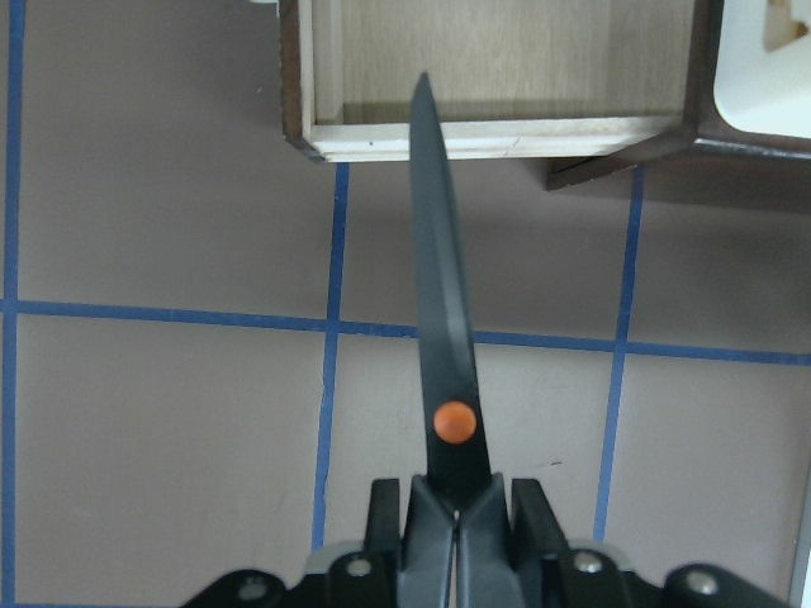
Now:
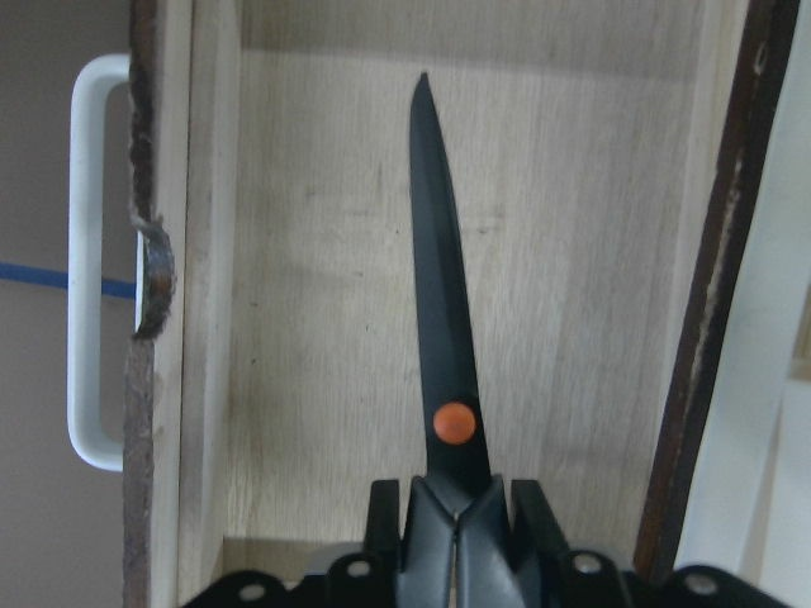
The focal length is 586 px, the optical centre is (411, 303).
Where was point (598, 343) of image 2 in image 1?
out of view
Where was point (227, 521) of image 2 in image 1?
[346, 94]
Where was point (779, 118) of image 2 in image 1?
out of view
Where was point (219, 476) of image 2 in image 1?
[339, 41]
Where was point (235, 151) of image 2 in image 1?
out of view
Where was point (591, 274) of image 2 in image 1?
out of view
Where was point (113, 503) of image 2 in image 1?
[237, 188]
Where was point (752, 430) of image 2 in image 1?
out of view
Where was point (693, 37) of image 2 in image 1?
out of view
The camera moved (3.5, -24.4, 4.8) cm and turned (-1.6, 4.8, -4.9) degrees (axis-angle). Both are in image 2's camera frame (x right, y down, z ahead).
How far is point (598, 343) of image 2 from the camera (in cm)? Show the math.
Match in image 1: out of view, so can't triangulate
Depth ~ 28.7 cm
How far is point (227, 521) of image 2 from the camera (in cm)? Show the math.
Match in image 1: (346, 94)
Lens distortion: small
With the camera's turn undone = (346, 94) rotated by (1.6, -4.8, 4.9) degrees = (314, 66)
Parallax in y = 66 - 521 = -455 px
Pixels from centre = 66 - 303 = -237 px
Depth = (focal length * move down - pixels from centre * move ahead) / parallax = (586 * (-24.4) - (-237) * 4.8) / (-455) = (-14298.4 - (-1137.6)) / (-455) = -13160.8 / (-455) = 28.9 cm
